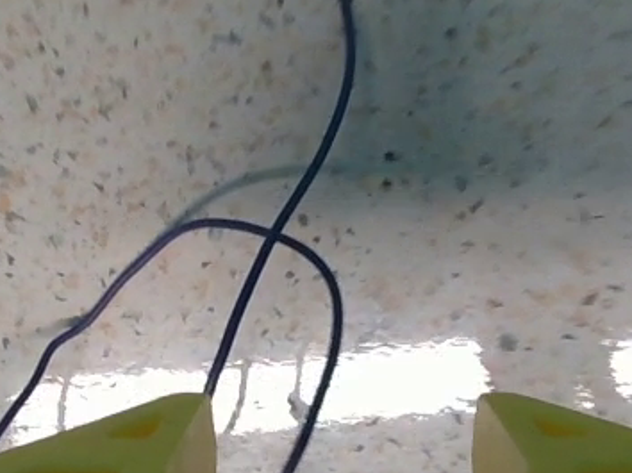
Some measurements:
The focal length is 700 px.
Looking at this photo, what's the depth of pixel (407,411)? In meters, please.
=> 0.147 meters.
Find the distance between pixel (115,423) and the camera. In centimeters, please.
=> 8.4 centimeters.
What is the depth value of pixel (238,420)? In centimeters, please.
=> 15.2 centimeters.
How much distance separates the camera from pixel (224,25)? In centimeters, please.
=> 12.9 centimeters.
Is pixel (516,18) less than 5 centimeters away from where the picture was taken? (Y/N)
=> N.
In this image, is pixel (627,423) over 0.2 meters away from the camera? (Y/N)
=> N.
